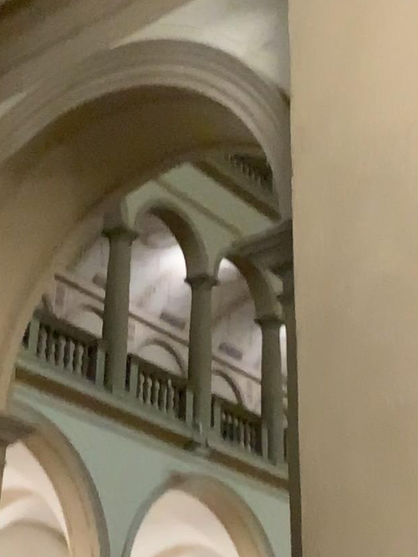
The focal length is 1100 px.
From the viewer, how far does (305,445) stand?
2.49 meters

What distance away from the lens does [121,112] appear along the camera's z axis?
4073 mm

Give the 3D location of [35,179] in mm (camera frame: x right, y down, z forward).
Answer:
(-686, -391, 4304)

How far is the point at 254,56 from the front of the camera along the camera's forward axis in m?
3.44

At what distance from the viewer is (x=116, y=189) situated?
14.4 ft

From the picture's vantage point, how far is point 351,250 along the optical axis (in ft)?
8.58

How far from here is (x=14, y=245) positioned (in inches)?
172

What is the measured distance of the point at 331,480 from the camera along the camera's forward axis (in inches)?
95.1

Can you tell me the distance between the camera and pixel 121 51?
380 cm

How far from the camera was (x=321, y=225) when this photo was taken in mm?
2720
